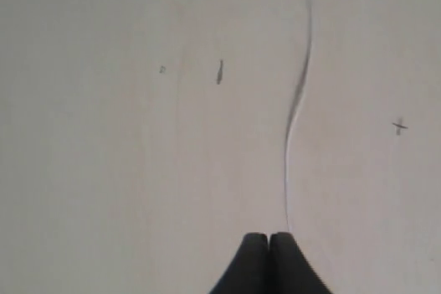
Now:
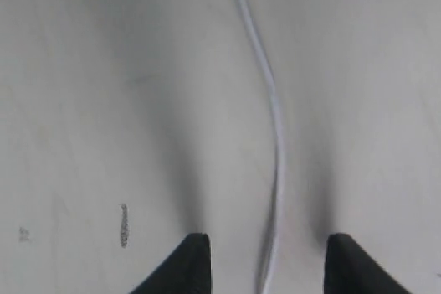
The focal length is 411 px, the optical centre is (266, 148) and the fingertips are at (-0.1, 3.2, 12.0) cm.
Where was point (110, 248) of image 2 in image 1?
[210, 84]
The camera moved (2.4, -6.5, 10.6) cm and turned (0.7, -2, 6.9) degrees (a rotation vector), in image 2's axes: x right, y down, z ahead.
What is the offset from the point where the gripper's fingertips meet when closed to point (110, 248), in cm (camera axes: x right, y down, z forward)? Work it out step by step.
Match in image 1: (210, 84)
Lens distortion: small
Corrected for the turn = (210, 84) rotated by (-0.7, 2, -6.9) degrees = (218, 96)
Disparity in y = 96 - 248 = -152 px
Pixels from centre = 96 - 148 = -52 px
Depth = (focal length · move down - pixels from centre · move ahead) / disparity = (411 · (-6.5) - (-52) · 10.6) / (-152) = (-2671.5 - (-551.2)) / (-152) = -2120.3 / (-152) = 13.9 cm
Right of the camera = (x - centre x) · depth / focal length = (110 - 266) · 13.9 / 411 = -5.3 cm
Down from the camera = (y - centre y) · depth / focal length = (248 - 148) · 13.9 / 411 = 3.4 cm
Offset = (right, down, depth) - fingertips = (-5.3, 3.4, 13.9) - (-0.1, 3.2, 12.0) = (-5.2, 0.2, 1.9) cm
Would closing now pinch that exact spot? no
